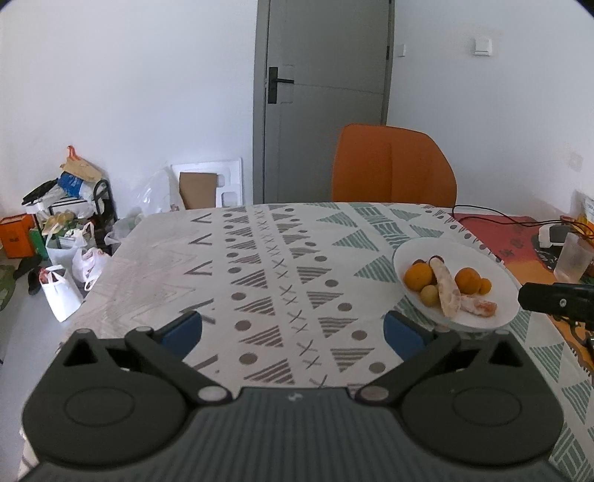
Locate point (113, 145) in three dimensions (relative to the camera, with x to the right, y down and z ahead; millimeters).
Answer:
(-1155, -652, 1391)

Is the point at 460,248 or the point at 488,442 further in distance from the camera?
the point at 460,248

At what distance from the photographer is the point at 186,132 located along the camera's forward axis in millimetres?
1477

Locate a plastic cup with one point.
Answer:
[574, 258]

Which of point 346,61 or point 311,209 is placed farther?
point 346,61

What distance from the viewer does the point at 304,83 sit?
1453 mm

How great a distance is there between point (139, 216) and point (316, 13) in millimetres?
1677

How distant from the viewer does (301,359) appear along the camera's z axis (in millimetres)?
263

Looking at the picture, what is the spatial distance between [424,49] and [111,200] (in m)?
2.143

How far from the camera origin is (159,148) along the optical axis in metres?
1.486

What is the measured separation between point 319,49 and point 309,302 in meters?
1.626

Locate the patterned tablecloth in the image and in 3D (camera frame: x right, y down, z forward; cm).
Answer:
(260, 260), at (-4.9, 1.7, 39.3)

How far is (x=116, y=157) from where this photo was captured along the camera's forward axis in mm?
1438

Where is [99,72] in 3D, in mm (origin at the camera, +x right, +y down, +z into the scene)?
(-1208, -1084, 1119)

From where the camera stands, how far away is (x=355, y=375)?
0.809ft

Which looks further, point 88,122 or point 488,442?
point 88,122

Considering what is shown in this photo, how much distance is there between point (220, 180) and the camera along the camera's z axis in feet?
5.437

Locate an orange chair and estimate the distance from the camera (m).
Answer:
(394, 167), 0.854 m

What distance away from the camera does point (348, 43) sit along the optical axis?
4.417 ft

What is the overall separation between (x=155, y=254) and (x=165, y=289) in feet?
0.323
